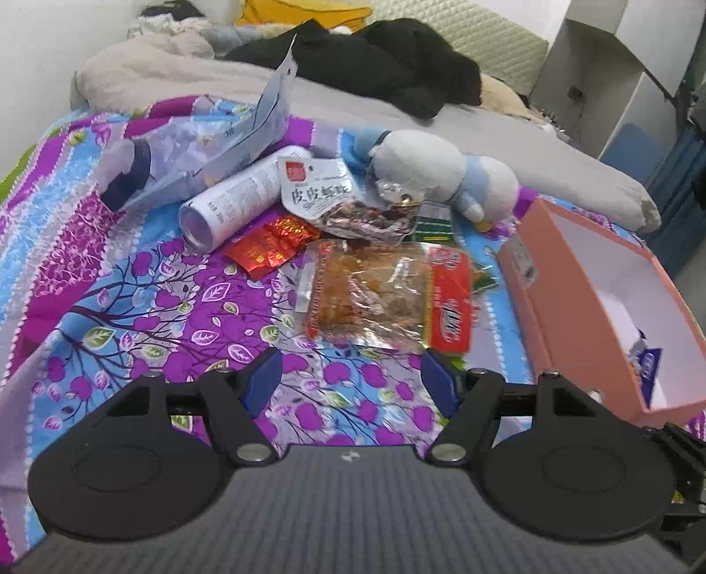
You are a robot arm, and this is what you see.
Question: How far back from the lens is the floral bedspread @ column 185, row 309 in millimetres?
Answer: 265 mm

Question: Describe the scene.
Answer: A bed is covered with a bright purple, blue and white patterned spread, with several packages, a white cylinder, a plush toy and an open pink box on it. Rumpled beige bedding, a dark cloth and a yellow pillow lie toward the back. Black gripper parts fill the bottom of the view.

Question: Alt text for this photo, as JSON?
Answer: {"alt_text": "A black robotic gripper in front of packaged items, a white cylinder, a plush toy and an open pink box on a colorful patterned bedspread."}

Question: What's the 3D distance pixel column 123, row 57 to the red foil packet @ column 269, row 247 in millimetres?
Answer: 613 mm

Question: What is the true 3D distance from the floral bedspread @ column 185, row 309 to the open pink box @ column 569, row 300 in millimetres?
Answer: 375 mm

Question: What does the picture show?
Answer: A black gripper faces an assortment of packages and other items spread over a colorful bed cover.

